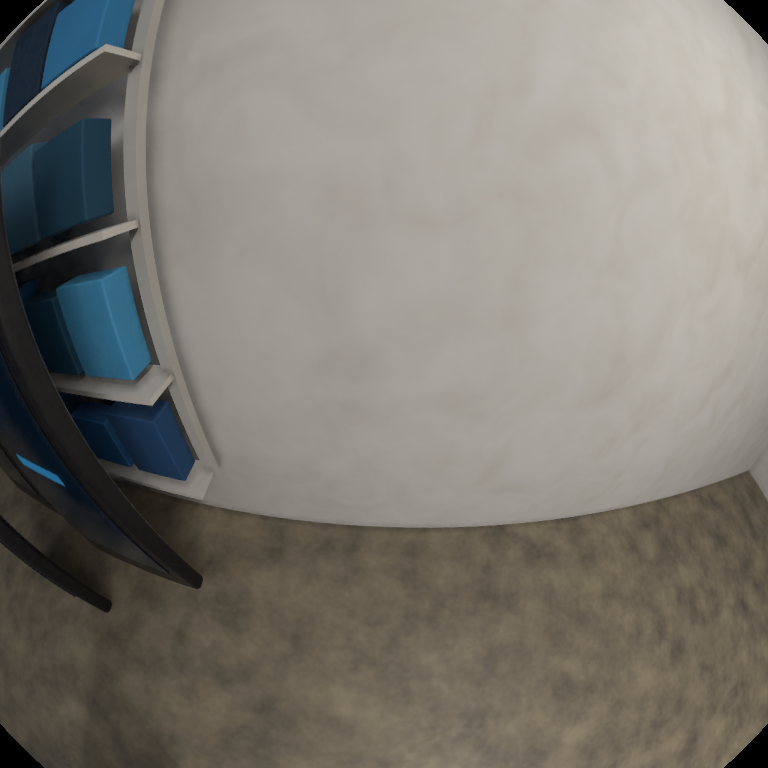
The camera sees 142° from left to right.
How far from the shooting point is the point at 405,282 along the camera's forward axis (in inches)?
38.36

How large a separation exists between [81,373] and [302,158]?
4.423 ft

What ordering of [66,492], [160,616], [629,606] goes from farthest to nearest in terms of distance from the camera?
1. [629,606]
2. [160,616]
3. [66,492]

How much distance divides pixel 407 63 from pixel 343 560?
2331 millimetres

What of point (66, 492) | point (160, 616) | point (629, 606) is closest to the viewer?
point (66, 492)

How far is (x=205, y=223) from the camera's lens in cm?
82.7

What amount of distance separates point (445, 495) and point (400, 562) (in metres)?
0.529

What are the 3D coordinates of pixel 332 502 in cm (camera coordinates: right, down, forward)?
(-30.6, 70.4, 172.8)

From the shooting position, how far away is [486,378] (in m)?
1.197

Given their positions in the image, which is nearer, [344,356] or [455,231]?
[455,231]

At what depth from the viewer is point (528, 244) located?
0.877 metres

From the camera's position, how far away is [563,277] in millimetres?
934

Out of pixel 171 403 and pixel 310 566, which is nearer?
pixel 171 403

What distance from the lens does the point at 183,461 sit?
122.5 centimetres

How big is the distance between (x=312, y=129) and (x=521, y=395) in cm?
127.0

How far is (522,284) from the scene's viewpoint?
0.962 m

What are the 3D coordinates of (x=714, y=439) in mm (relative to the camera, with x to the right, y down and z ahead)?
(2880, 484, 1545)

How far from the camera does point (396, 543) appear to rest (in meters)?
1.806

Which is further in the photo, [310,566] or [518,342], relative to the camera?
[310,566]

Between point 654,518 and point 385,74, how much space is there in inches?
136.54

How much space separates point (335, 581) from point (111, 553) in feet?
4.936

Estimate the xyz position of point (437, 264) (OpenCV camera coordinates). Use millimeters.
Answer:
(172, -385, 936)

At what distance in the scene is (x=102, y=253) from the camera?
82.8 cm
